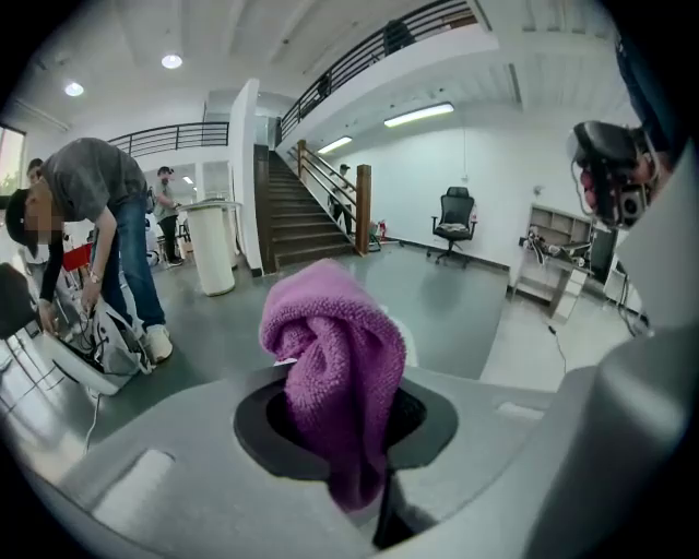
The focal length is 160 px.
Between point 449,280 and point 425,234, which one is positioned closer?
point 449,280

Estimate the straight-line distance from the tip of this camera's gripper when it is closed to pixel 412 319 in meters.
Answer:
0.97

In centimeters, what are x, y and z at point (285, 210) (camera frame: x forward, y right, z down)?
(245.8, -99.8, -107.0)

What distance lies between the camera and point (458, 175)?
2.05m

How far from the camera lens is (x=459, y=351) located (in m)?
0.70

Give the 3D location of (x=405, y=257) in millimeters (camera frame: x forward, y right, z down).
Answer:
(2337, 848, -287)

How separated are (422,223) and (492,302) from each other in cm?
202.8

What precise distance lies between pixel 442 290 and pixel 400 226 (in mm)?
2129

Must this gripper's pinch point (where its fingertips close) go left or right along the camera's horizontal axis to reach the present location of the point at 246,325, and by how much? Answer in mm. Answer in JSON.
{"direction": "left", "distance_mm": 614}

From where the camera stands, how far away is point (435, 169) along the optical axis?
2.30 meters

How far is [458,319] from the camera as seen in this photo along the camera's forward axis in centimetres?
95.0

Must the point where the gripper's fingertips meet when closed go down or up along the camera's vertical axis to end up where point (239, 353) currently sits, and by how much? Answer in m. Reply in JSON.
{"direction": "down", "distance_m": 0.323}

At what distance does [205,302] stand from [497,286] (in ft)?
8.98

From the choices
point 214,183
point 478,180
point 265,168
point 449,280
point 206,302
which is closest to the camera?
point 206,302

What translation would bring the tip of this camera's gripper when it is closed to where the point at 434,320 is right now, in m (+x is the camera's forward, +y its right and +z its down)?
(0.844, 0.535, 0.223)

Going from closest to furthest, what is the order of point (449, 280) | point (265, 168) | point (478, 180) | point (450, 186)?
point (265, 168) → point (449, 280) → point (478, 180) → point (450, 186)

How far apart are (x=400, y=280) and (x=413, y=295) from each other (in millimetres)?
315

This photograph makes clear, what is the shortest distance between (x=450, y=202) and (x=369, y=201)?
1.26 metres

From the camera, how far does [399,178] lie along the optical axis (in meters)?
2.87

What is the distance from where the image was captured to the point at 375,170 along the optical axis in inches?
127.39

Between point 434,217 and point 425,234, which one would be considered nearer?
point 434,217

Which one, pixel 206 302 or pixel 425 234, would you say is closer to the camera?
pixel 206 302

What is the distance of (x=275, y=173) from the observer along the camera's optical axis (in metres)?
3.20

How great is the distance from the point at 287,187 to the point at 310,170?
24.53 inches

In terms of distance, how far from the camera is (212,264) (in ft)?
3.58

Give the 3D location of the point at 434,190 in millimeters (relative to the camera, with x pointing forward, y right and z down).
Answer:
(2423, 1456, -1459)

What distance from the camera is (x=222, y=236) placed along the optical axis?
115.1 centimetres
